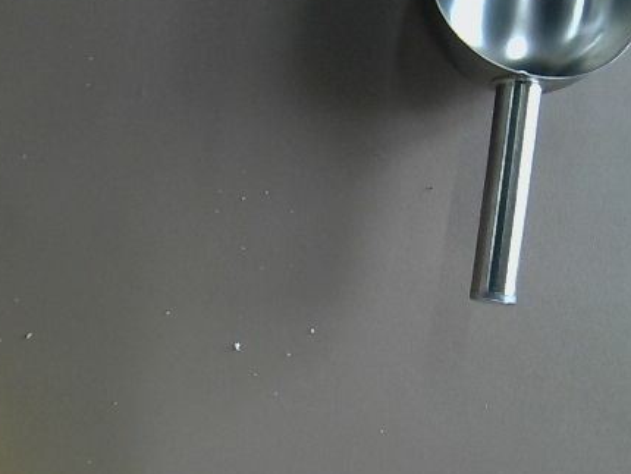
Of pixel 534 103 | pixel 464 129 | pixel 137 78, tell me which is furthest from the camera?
pixel 464 129

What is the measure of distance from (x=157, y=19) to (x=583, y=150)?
0.216 metres

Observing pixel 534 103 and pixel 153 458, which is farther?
pixel 153 458

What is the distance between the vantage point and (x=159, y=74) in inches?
12.58

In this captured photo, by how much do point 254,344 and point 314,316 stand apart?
32 mm

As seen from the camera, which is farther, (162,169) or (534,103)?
(162,169)

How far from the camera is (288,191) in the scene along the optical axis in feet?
1.076

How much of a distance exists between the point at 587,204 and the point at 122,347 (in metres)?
0.240

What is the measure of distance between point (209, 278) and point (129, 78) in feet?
0.328

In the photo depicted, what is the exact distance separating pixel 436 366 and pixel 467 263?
0.053m

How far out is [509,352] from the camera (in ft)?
1.128

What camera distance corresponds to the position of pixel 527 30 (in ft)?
1.055

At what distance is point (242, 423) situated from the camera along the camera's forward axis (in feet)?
1.072

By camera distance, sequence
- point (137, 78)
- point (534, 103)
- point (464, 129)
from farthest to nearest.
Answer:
point (464, 129) > point (137, 78) > point (534, 103)

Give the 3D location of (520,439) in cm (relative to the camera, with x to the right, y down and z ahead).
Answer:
(10.4, 10.3, 34.5)

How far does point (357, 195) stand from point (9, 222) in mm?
165

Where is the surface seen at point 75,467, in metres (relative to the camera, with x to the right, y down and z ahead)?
(-0.116, 0.111, 0.317)

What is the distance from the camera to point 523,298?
13.56 inches

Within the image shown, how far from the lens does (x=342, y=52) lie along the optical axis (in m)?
0.331

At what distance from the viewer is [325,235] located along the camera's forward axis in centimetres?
33.1

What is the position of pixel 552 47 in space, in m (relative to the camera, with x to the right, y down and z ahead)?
(0.108, -0.086, 0.320)

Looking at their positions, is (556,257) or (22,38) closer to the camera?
(22,38)

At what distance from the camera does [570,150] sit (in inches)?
13.63
